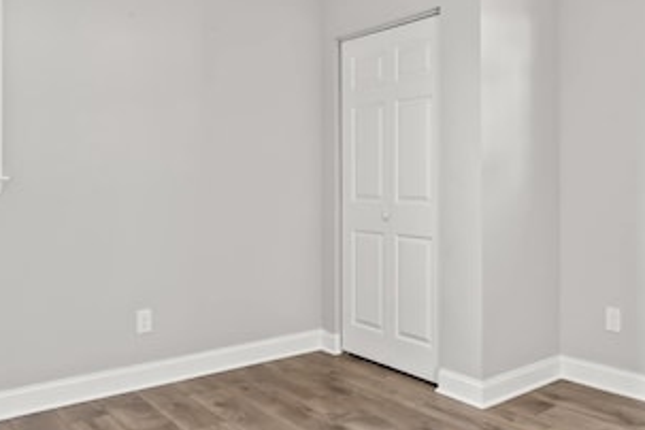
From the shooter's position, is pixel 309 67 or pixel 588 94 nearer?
pixel 588 94

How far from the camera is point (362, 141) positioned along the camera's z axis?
4.16 m

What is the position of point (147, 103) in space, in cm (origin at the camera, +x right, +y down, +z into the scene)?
(-100, -66, 367)

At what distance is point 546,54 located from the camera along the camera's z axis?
359 cm

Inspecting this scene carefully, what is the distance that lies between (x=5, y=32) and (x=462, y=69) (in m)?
2.37

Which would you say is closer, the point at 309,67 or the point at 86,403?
the point at 86,403

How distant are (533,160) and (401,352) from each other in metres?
1.42

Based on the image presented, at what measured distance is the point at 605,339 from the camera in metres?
3.53

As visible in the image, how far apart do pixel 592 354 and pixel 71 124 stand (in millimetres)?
3183

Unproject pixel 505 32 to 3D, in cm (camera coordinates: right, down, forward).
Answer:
(102, -101, 336)

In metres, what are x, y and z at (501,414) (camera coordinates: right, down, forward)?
(0.92, 1.01, 3.23)

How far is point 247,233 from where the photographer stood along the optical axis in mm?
4139

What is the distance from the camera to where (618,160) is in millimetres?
3403

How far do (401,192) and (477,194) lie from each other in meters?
0.66

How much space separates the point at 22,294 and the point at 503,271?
2527 mm

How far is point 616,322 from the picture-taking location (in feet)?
11.4

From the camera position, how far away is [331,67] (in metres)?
4.34

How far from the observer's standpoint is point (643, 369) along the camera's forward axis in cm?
336

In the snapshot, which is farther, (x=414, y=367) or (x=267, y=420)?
(x=414, y=367)

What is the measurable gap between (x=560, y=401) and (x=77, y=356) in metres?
2.61

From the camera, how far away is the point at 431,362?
3.70 meters
